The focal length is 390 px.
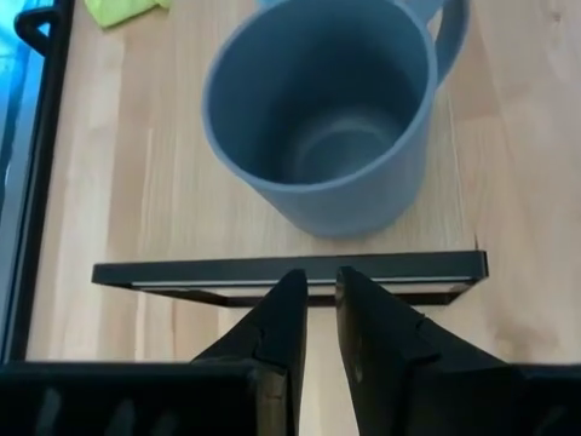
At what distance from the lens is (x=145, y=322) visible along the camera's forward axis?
397 millimetres

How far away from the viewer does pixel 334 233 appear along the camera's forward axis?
0.194m

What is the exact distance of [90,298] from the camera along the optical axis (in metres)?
0.424

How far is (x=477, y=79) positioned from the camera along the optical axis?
0.373 m

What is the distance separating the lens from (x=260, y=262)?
0.627 feet

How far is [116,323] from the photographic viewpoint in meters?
0.406

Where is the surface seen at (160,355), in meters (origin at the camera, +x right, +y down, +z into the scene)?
(-0.129, 0.136, 0.383)

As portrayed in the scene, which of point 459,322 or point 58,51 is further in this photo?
point 58,51

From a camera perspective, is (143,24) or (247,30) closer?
(247,30)

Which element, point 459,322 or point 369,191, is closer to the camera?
point 369,191

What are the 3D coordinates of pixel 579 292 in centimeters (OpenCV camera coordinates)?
(22.1, 5.7, 30.2)

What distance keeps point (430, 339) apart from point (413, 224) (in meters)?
0.145

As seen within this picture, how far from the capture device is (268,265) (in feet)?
0.623

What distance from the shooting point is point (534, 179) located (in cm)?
33.4

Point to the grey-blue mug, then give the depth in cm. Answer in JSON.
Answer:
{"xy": [322, 115], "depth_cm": 22.5}

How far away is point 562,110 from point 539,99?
21mm

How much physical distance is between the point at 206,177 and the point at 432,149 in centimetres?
13.8

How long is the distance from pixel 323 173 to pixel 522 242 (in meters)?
0.200
